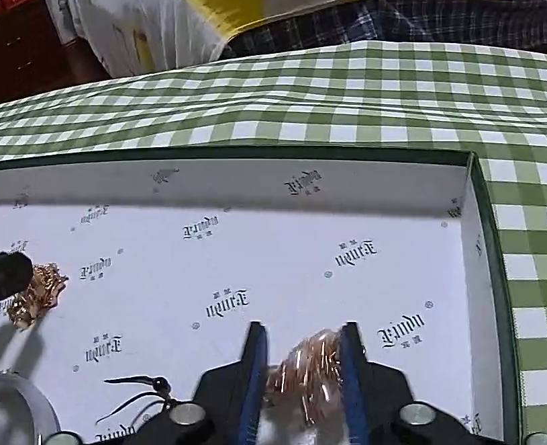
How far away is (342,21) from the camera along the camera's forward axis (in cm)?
48.1

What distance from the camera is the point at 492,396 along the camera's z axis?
0.356 feet

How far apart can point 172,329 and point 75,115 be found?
26.6 centimetres

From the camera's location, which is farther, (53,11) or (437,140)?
(53,11)

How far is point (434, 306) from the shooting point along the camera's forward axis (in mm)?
154

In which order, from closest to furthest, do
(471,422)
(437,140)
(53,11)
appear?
(471,422), (437,140), (53,11)

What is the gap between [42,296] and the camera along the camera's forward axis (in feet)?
0.615

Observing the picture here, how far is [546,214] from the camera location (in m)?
0.176

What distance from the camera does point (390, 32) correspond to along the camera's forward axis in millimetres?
505

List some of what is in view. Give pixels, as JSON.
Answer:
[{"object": "black cord", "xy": [142, 394]}, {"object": "clear bangle", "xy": [1, 415]}]

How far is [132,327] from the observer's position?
0.172 metres

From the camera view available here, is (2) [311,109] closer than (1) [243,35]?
Yes

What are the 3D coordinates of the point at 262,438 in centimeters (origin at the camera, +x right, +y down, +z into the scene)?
(-0.5, 7.5, 13.1)

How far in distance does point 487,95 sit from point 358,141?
0.507 feet

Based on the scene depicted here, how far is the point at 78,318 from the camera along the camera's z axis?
18.0cm

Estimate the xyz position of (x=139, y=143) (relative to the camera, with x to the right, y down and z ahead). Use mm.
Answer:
(-91, -53, 268)

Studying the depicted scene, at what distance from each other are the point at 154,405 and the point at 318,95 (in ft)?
0.827

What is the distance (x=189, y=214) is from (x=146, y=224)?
0.081ft
